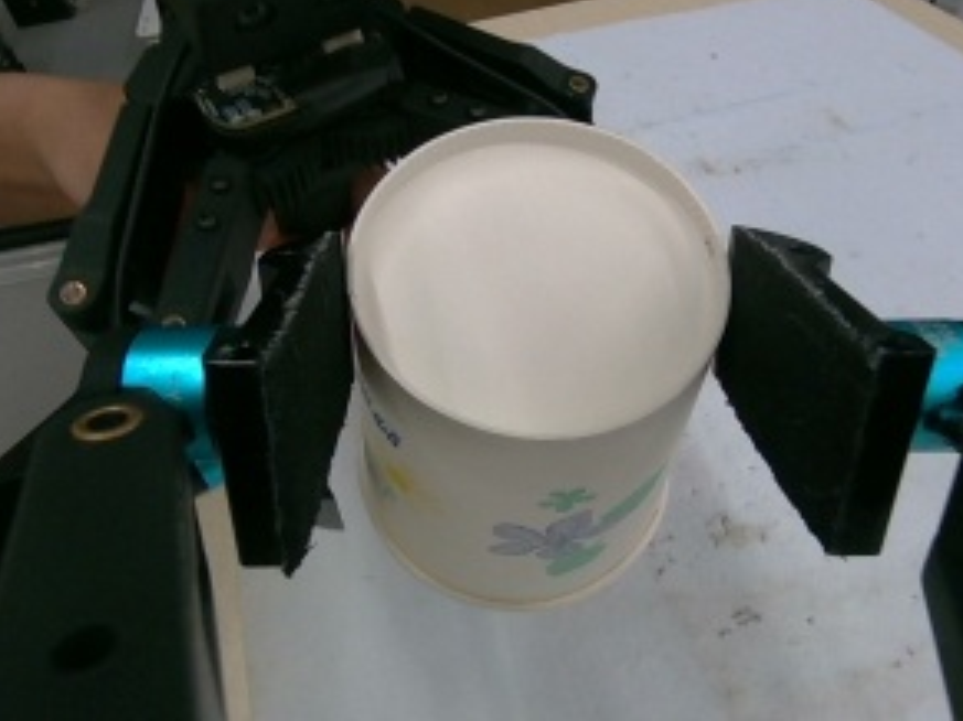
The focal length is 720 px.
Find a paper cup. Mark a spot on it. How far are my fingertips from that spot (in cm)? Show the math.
Where the fingertips would meet: at (536, 365), depth ≈ 11.2 cm
Paper cup: at (541, 262), depth ≈ 10.3 cm
Ahead = object depth − fingertip depth = 10.3 − 11.2 = -0.9 cm
Right of the fingertips ≈ 0.0 cm
Down from the fingertips ≈ -1.5 cm
Total distance = √(ahead² + right² + down²) = √((-0.9)² + 0.0² + (-1.5)²) = 1.7 cm
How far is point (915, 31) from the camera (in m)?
0.51
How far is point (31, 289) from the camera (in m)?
1.22
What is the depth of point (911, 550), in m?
0.25
